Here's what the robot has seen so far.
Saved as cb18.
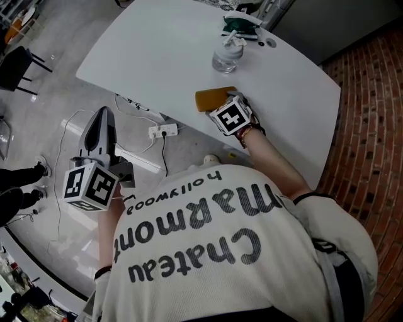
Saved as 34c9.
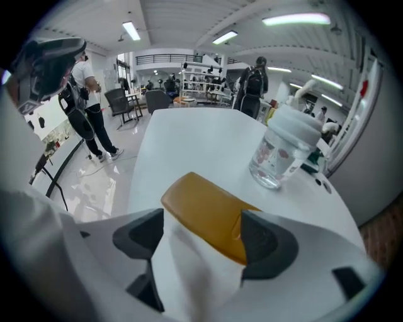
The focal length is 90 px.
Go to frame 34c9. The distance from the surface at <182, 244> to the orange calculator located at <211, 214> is six centimetres.
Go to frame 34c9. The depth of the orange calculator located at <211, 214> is twelve centimetres.
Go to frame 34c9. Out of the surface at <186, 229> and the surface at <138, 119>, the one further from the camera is the surface at <138, 119>.
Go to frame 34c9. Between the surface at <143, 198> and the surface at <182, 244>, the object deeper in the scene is the surface at <143, 198>.
